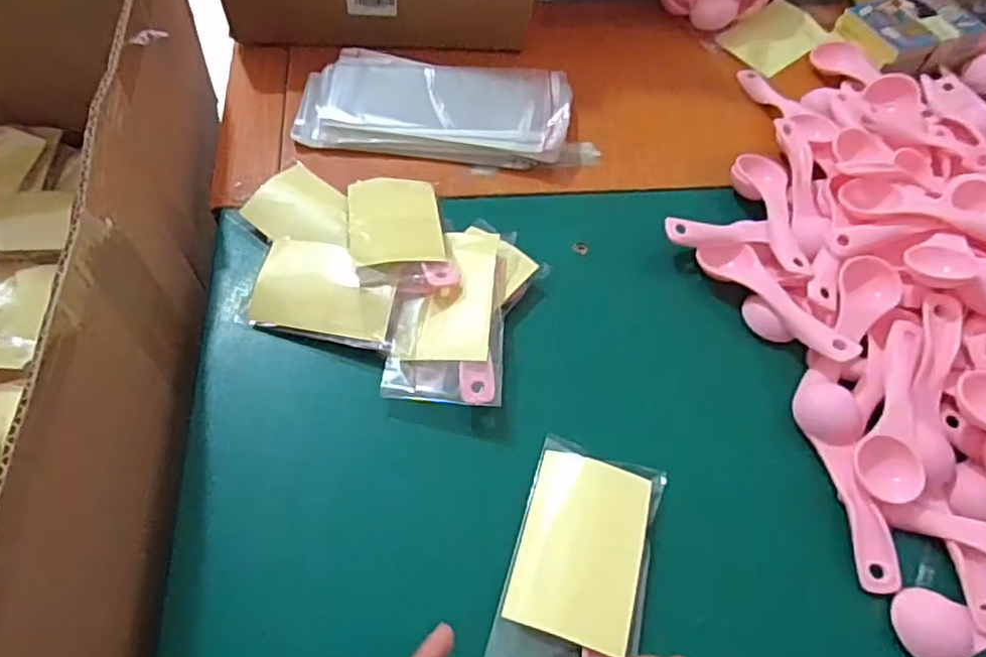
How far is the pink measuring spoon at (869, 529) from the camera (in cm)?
36.4
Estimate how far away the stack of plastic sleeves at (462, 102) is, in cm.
51.3
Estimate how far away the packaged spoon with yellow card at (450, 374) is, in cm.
40.9
